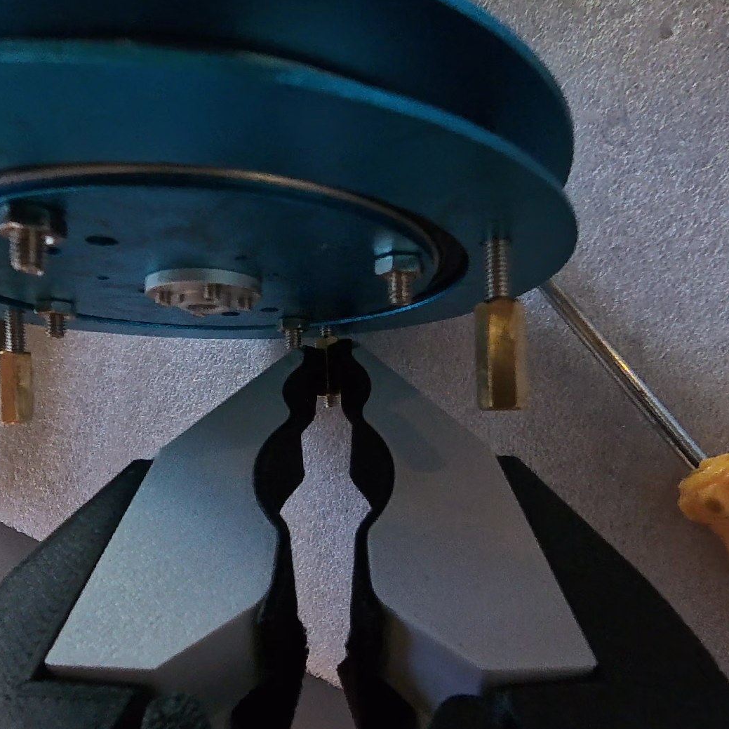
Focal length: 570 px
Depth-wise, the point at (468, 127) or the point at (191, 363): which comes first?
point at (468, 127)
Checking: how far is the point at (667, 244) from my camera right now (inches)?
5.3
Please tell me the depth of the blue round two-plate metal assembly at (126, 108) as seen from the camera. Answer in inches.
2.1
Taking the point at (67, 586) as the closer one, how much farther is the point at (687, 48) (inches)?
2.6
